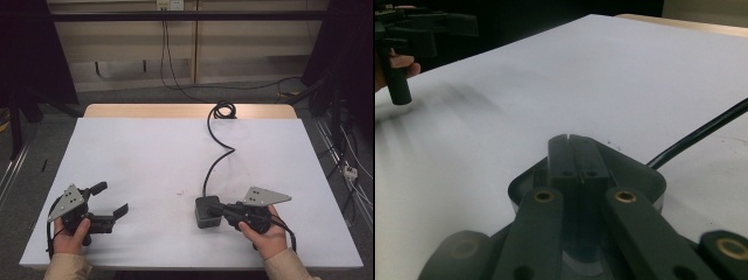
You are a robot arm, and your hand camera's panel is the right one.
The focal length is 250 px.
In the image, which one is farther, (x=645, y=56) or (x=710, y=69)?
(x=645, y=56)

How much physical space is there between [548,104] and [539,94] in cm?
3.2

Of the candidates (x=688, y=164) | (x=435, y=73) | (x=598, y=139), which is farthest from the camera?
(x=435, y=73)

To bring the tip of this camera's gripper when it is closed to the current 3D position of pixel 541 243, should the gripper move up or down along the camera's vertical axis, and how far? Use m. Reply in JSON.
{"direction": "down", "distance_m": 0.017}

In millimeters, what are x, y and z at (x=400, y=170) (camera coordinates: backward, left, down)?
(-243, 162, 30)

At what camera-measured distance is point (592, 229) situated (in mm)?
81

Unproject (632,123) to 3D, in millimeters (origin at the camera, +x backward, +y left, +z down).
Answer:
(-251, -68, -16)

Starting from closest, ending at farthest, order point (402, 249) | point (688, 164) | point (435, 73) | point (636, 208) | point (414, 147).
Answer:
1. point (636, 208)
2. point (402, 249)
3. point (688, 164)
4. point (414, 147)
5. point (435, 73)

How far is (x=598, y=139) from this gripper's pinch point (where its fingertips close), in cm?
13.1

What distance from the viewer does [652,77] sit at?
31.7 cm

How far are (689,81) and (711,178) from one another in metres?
0.15

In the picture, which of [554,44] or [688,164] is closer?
[688,164]

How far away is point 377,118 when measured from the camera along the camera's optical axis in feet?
1.11

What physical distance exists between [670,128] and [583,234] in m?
0.19

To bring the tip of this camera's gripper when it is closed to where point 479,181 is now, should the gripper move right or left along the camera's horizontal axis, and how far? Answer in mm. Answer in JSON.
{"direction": "left", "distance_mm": 73}

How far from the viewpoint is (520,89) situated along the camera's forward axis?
1.124ft

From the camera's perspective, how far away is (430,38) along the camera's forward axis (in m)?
0.21

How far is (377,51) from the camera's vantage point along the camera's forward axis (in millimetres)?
281

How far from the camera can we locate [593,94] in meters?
0.31

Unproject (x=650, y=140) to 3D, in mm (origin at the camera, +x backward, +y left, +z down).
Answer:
(-228, -78, 0)

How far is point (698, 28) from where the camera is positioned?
512 mm

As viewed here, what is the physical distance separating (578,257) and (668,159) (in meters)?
0.12

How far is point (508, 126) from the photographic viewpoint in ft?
0.91

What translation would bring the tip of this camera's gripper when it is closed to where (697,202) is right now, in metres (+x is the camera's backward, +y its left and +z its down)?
(-0.062, -0.089, 0.035)

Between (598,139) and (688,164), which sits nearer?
(688,164)

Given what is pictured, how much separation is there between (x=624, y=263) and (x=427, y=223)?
0.18 metres

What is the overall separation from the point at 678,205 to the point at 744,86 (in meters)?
0.18
